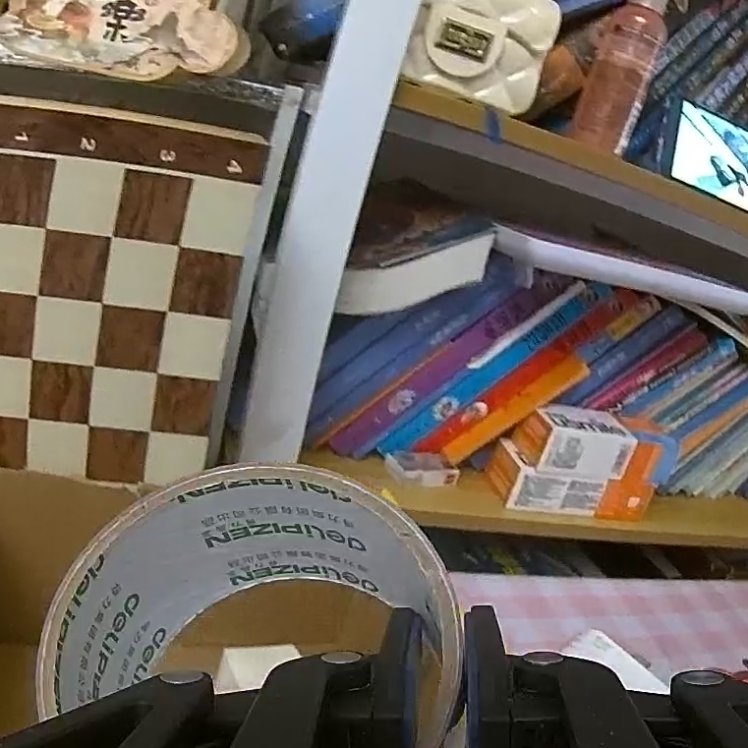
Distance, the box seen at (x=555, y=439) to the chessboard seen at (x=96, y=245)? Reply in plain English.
They're about 38.9 cm apart.
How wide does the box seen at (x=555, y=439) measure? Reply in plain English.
Just about 5.8 cm.
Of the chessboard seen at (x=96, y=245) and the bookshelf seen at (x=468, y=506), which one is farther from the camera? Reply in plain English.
the bookshelf
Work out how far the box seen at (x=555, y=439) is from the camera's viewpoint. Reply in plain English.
Approximately 58.1 cm.
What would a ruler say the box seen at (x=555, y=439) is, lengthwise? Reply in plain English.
Estimated 10.7 cm.
